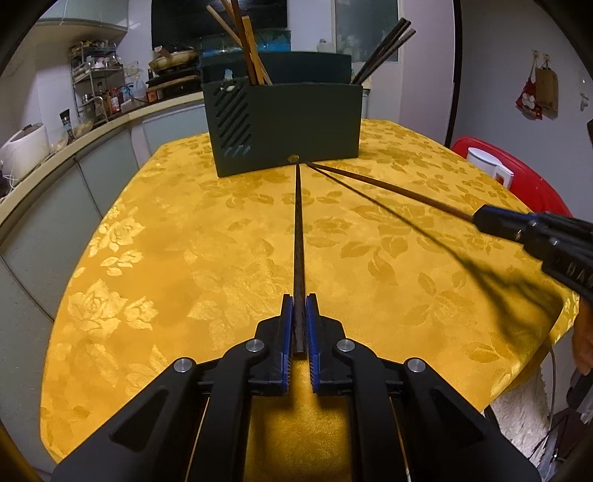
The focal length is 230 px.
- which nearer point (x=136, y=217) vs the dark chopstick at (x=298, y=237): dark chopstick at (x=298, y=237)
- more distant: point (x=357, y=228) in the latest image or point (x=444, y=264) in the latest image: point (x=357, y=228) in the latest image
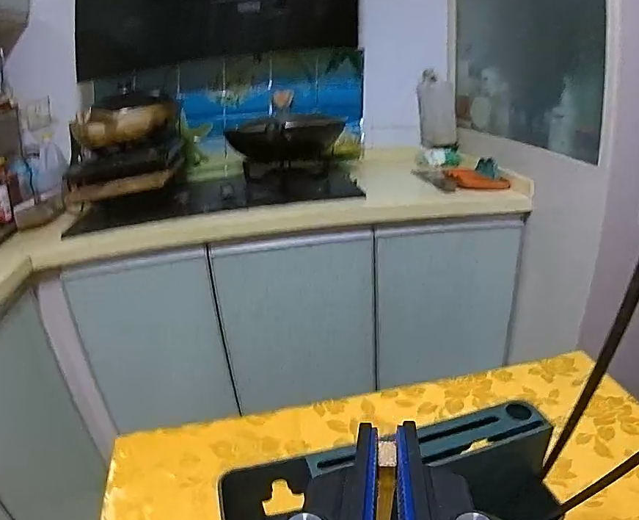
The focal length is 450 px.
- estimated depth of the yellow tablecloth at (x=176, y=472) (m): 0.44
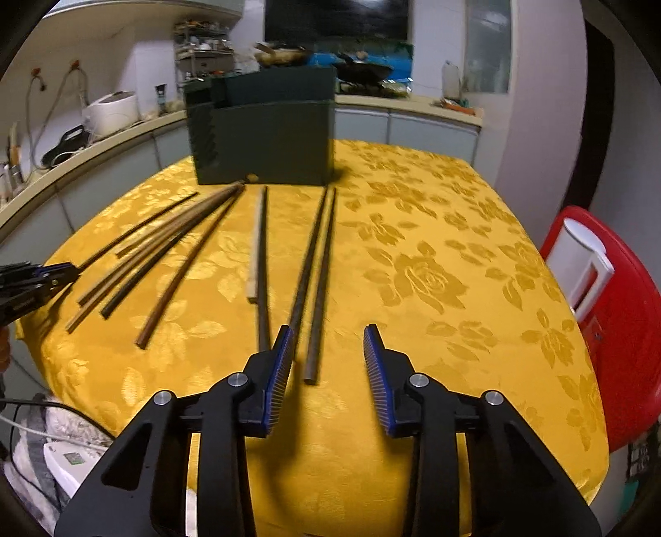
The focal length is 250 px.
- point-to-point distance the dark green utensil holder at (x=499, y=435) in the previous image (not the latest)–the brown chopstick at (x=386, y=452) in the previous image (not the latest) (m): 0.17
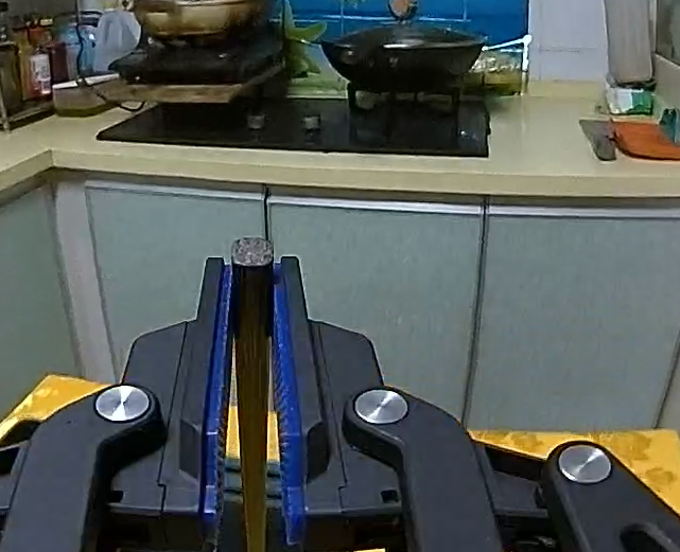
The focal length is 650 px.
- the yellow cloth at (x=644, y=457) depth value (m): 0.55
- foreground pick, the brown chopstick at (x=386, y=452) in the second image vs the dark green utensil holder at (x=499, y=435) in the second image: brown chopstick
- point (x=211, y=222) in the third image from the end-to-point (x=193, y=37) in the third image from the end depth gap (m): 0.22
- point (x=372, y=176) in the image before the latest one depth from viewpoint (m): 0.36
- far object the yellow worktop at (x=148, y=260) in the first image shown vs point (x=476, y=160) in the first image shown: point (x=476, y=160) in the first image shown
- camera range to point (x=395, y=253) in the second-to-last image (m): 0.21
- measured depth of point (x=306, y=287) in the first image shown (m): 0.15
